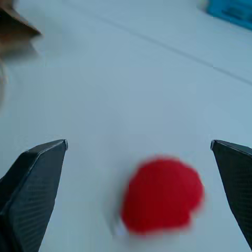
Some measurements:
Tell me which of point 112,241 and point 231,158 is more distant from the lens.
Point 112,241
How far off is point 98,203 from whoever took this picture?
14 cm
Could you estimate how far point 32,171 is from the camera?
7 cm
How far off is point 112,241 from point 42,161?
9 cm
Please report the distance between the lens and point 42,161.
7 cm
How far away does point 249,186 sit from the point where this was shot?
7 cm
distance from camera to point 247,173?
7 cm
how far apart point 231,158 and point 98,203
9 cm
